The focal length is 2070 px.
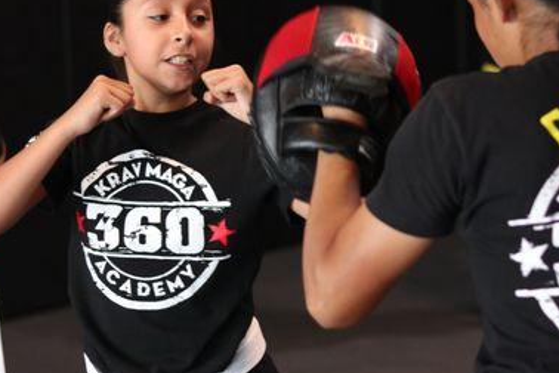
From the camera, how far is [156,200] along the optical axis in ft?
11.1

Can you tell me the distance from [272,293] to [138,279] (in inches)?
220

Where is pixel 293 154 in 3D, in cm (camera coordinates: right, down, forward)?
(2, -4, 261)

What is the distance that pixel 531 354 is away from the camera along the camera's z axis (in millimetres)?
2348

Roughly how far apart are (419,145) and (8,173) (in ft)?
4.26

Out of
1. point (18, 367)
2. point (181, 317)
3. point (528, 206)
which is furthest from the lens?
point (18, 367)

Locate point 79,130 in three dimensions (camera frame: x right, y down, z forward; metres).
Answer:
(-0.32, -0.09, 3.35)

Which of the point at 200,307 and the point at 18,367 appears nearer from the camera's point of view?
the point at 200,307

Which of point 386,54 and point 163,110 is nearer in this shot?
point 386,54

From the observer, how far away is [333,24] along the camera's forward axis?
8.62 ft

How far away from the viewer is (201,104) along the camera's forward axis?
11.6 ft

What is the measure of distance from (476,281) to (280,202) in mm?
937

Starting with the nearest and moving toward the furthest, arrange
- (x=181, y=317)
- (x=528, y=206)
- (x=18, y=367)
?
1. (x=528, y=206)
2. (x=181, y=317)
3. (x=18, y=367)

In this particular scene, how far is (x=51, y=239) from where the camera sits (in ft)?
27.8

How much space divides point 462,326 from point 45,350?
1623 mm

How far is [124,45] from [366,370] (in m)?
3.75

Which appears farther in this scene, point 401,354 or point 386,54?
point 401,354

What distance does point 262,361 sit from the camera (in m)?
3.50

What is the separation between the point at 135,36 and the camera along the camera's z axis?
11.5ft

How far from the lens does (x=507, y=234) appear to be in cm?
232

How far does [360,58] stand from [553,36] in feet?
0.86

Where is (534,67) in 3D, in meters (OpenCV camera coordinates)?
(0.29, -0.13, 2.34)

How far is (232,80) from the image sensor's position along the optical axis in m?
3.30
